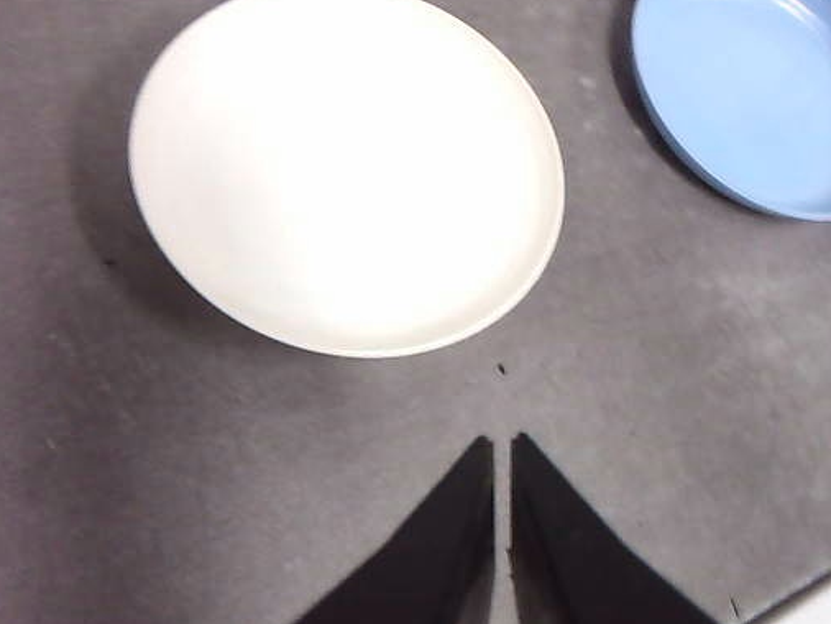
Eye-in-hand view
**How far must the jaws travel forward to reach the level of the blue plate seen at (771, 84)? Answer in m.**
around 0.403m

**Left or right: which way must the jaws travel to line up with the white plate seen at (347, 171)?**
left

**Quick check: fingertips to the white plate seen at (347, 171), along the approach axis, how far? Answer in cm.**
around 26.9cm

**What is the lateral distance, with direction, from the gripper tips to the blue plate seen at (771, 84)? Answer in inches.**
right 6.9in

